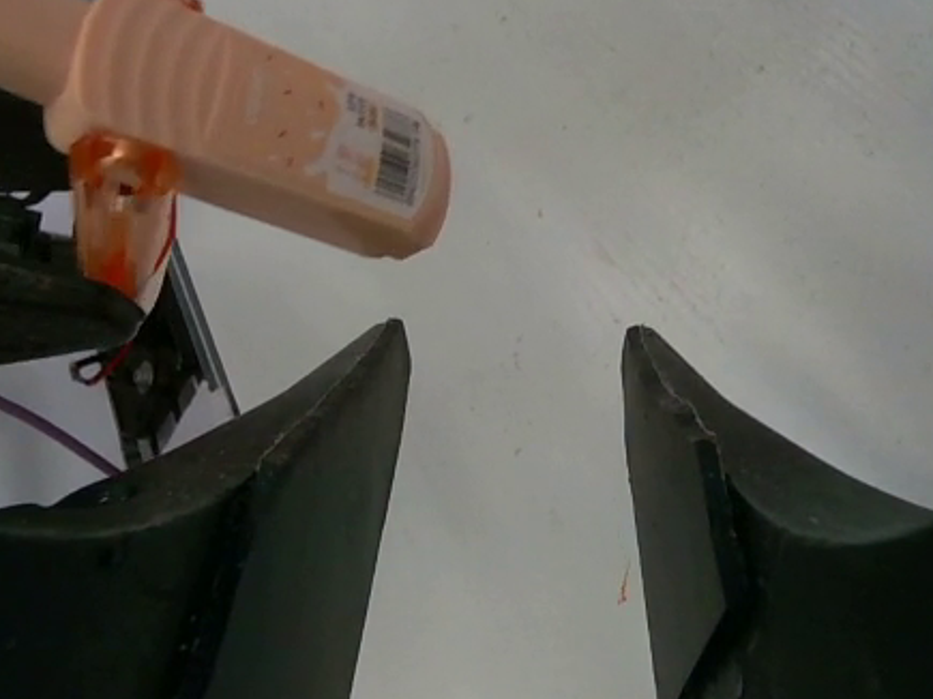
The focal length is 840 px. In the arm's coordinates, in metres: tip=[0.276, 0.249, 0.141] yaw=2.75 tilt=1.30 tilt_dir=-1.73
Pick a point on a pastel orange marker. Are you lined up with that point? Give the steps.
Pastel orange marker: at (275, 140)
Where the gripper would land if it went straight down: (810, 418)
Gap right in the picture ≈ 0.017 m (measured in the arm's xy plane; from this camera angle, the point appears left of the landing spot)
Gap up in the picture ≈ 0.011 m
Picture right, in the arm's axes = (cos(yaw), sin(yaw)) = (cos(2.75), sin(2.75)) = (-0.924, 0.382)
Picture up, in the arm's axes = (-sin(yaw), cos(yaw)) = (-0.382, -0.924)
Move = gap right · picture right + gap up · picture up = 0.017 · (-0.924, 0.382) + 0.011 · (-0.382, -0.924) = (-0.020, -0.004) m
Target = tip + move = (0.276, 0.249) + (-0.020, -0.004) = (0.256, 0.245) m
Distance to move = √((-0.020)² + (-0.004)²) = 0.02040 m
Lined up (within 0.02 m)? 0.02040 ≥ 0.02, so no
